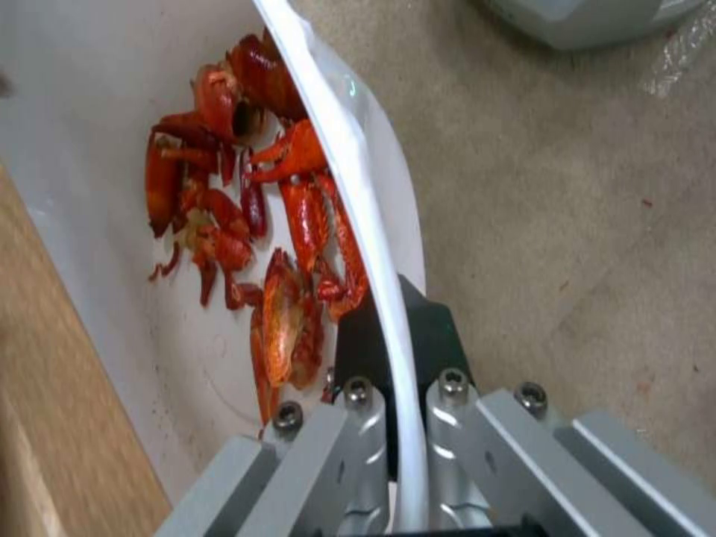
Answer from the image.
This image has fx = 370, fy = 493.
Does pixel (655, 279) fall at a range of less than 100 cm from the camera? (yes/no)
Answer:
yes
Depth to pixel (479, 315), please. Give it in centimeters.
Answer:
74.8 cm
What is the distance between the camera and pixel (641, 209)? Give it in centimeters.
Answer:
65.1 cm
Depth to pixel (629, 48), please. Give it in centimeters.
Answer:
64.8 cm
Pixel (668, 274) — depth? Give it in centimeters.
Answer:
63.7 cm
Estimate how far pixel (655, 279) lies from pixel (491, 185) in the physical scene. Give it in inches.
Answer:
12.2 in
